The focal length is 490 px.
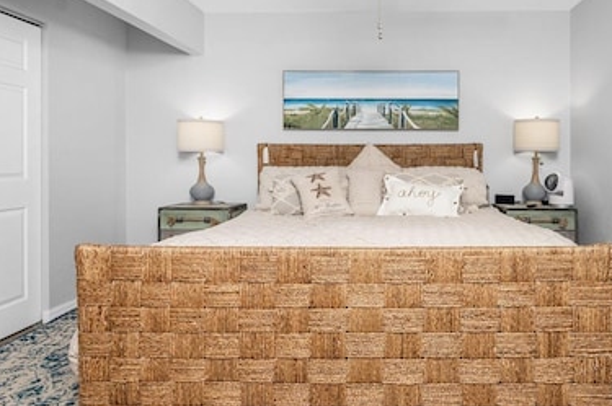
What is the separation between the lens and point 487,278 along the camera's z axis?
69.1 inches

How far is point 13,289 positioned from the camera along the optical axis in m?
3.70

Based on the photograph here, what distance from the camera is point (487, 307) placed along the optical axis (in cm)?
177

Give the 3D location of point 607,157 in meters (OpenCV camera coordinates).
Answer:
(2.29, -0.34, 3.37)

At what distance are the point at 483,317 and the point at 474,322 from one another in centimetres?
4

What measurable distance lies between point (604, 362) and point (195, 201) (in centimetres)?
358

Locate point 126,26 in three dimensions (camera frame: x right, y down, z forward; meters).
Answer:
(-1.64, -1.66, 4.73)

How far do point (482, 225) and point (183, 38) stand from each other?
294cm

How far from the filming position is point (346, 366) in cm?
188

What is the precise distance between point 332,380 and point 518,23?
11.9 ft

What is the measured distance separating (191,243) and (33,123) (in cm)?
212

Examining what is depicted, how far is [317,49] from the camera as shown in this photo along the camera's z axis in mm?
4403

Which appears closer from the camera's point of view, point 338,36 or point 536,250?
point 536,250

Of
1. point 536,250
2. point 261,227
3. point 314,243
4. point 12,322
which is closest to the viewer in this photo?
point 536,250

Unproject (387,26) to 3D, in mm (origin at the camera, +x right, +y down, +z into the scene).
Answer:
(749, -1609, 4257)

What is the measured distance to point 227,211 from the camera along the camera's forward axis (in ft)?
13.8

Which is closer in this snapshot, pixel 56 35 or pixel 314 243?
pixel 314 243

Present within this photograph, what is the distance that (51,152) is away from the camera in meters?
3.95

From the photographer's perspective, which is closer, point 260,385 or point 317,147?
point 260,385

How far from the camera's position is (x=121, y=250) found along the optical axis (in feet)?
6.56

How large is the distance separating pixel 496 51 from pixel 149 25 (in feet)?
9.49

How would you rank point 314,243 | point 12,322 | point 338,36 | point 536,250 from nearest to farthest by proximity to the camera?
point 536,250 → point 314,243 → point 12,322 → point 338,36

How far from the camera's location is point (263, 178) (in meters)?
4.11
